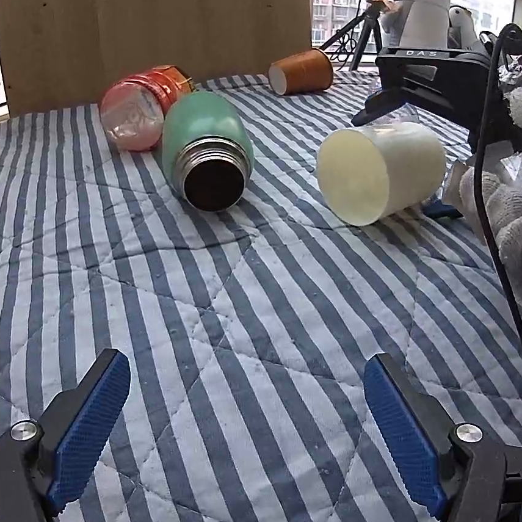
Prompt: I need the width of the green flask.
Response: roughly 72 mm

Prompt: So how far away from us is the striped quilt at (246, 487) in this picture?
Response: Roughly 145 mm.

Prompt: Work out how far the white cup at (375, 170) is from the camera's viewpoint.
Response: That's 246 mm.

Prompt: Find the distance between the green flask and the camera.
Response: Close to 267 mm.

